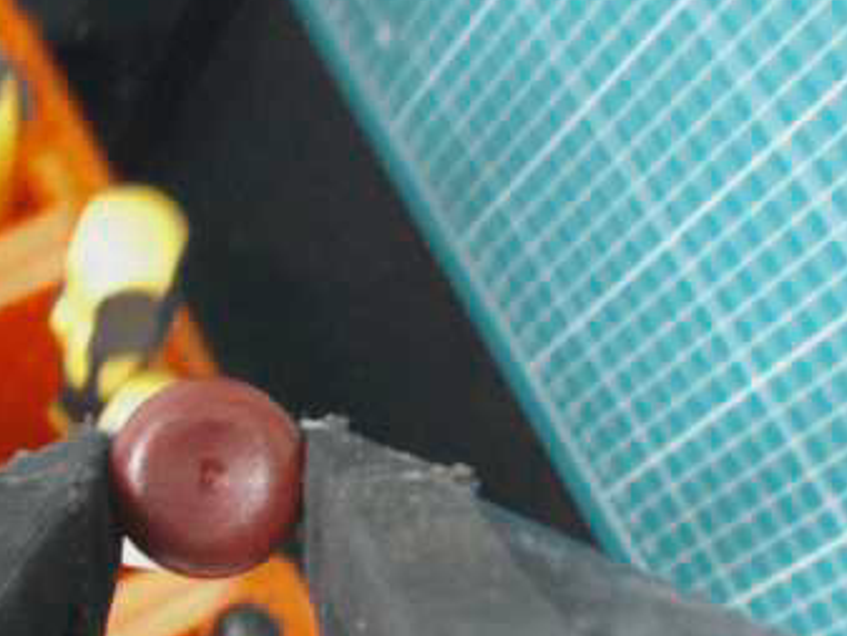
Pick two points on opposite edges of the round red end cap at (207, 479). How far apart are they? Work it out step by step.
Actual size ≈ 1.9 cm
Edges: (207, 380), (207, 576)
Size in the image = 576 − 380 = 196 px
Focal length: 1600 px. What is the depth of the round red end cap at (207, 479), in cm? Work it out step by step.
Depth = focal length × actual size ÷ size in the image = 1600 × 1.9 ÷ 196 = 15.5 cm
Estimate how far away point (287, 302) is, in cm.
65.0
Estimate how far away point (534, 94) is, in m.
0.513
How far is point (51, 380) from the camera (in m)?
0.497
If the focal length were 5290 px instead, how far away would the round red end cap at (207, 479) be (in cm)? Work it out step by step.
Depth = focal length × actual size ÷ size in the image = 5290 × 1.9 ÷ 196 = 51.3 cm
